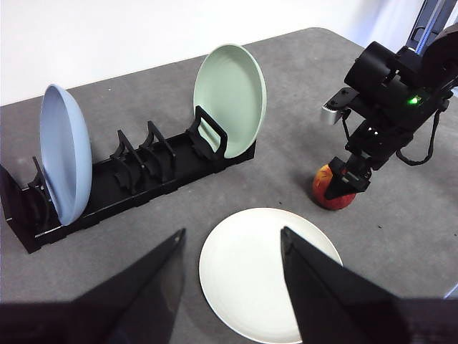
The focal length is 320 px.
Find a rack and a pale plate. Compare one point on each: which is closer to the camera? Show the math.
Rack: at (134, 175), depth ≈ 55.6 cm
Pale plate: at (56, 112), depth ≈ 50.1 cm
Compare the depths: 50.1 < 55.6
Answer: pale plate
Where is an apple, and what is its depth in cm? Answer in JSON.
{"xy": [323, 177], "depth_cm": 53.5}
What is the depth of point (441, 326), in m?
0.052
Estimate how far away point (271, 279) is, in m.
0.463
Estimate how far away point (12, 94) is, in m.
0.713
